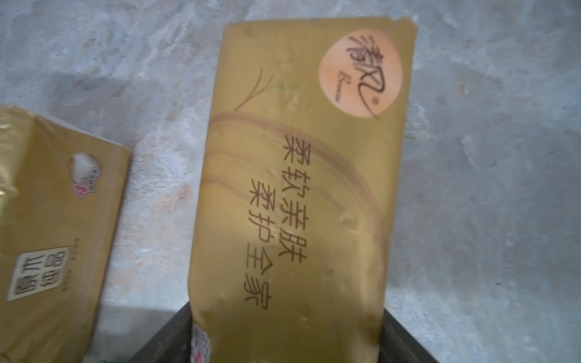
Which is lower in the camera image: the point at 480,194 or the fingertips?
The fingertips.
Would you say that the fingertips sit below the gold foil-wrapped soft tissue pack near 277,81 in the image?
Yes.
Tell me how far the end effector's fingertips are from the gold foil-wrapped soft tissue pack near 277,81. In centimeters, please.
About 9.0 cm.
